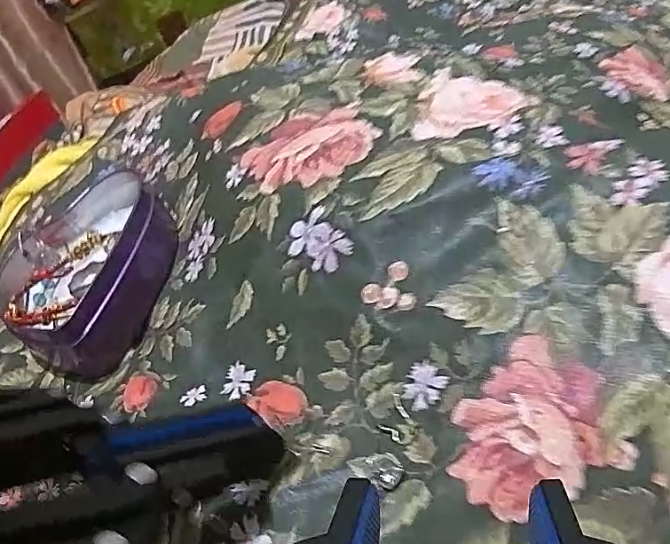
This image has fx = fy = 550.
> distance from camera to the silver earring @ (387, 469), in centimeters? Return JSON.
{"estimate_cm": 15.8}
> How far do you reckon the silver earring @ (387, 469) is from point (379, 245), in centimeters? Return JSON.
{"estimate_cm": 7.6}
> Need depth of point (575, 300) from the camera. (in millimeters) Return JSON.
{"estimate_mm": 156}
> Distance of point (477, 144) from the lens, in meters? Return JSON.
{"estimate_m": 0.209}
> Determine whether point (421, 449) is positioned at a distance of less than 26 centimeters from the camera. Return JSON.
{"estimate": true}
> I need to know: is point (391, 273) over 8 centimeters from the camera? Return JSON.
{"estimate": true}
